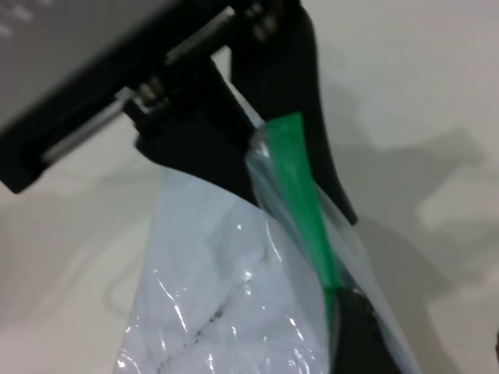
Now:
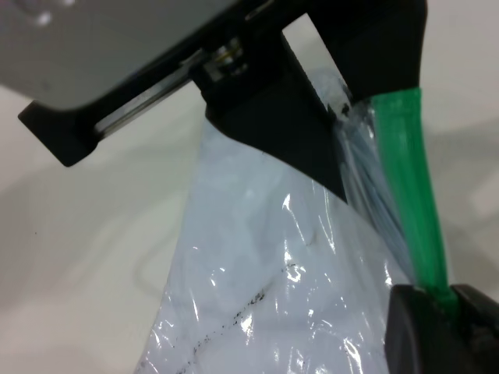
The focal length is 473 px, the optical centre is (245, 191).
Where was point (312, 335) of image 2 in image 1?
[265, 347]
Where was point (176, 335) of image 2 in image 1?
[141, 357]
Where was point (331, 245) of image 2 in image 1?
[280, 260]
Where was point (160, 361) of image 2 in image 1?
out of view
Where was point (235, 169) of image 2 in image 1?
[193, 193]
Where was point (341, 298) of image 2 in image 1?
[291, 310]
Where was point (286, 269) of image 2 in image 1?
[241, 285]
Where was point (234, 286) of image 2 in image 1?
[194, 305]
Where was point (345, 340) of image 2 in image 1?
[295, 350]
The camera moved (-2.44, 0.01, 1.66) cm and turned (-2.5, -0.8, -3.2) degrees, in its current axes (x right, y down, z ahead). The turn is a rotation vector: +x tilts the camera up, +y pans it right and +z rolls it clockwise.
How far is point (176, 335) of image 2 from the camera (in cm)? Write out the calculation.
Same point in image 1: (141, 357)
Lens distortion: small
Without the rotation = (141, 357) rotated by (2.5, 0.8, 3.2) degrees = (141, 328)
Disparity in x = 141 - 176 = -35 px
Pixels from centre = 141 - 245 = -104 px
Depth = (focal length · move right - pixels from centre · move ahead) / disparity = (473 · (-2.44) - (-104) · 1.66) / (-35) = (-1154.12 - (-172.64)) / (-35) = -981.48 / (-35) = 28.0 cm
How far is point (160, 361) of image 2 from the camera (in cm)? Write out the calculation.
Same point in image 1: out of view, so can't triangulate
Estimated depth ≈ 28.6 cm
